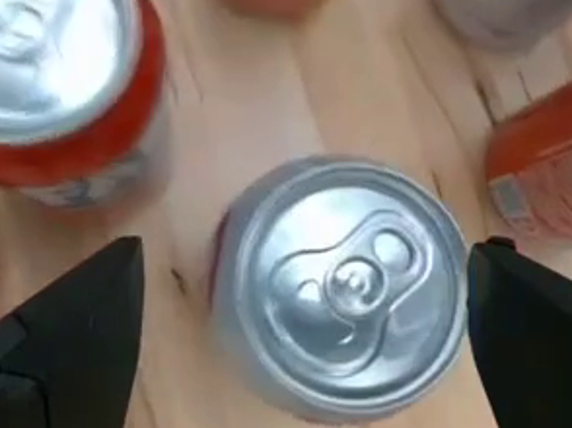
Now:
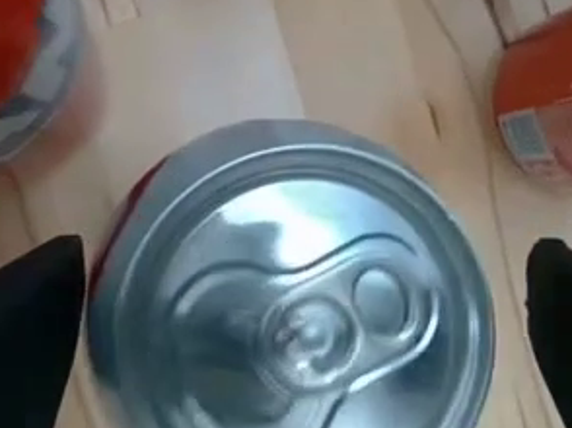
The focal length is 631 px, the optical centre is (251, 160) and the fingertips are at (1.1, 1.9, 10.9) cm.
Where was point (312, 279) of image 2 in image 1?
[348, 246]
